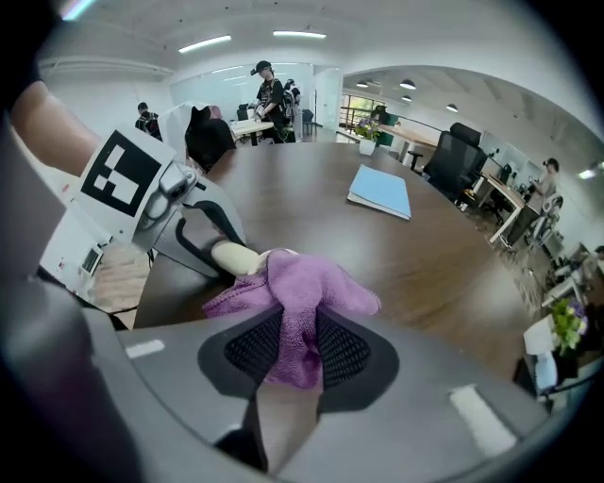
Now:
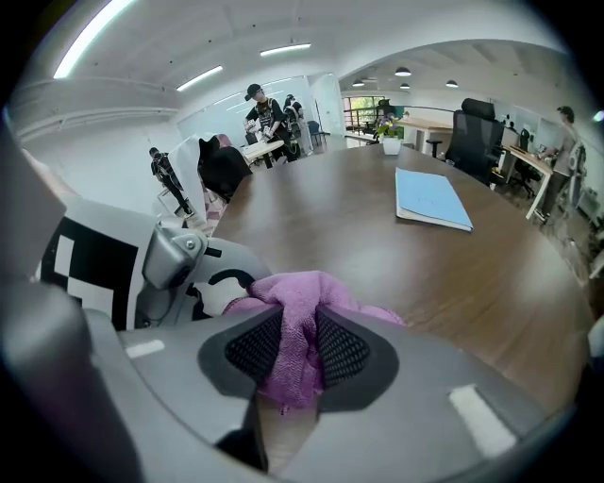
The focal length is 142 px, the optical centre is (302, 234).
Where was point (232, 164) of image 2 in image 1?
[219, 136]
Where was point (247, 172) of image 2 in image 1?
[232, 146]
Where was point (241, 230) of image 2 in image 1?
hidden
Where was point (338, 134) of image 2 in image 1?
[330, 128]
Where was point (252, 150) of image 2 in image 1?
[240, 126]
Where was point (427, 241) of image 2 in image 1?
[366, 220]
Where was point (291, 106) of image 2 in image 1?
[290, 90]
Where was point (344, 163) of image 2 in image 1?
[321, 154]
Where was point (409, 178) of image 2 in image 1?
[368, 174]
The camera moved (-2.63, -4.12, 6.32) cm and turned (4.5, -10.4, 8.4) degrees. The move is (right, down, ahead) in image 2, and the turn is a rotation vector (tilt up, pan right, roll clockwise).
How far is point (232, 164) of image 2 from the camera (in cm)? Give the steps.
Match in image 1: (219, 136)
Lens distortion: too large to triangulate
Depth ≈ 72.5 cm
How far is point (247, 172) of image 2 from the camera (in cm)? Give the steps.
Match in image 1: (232, 146)
Lens distortion: too large to triangulate
Depth ≈ 81.9 cm
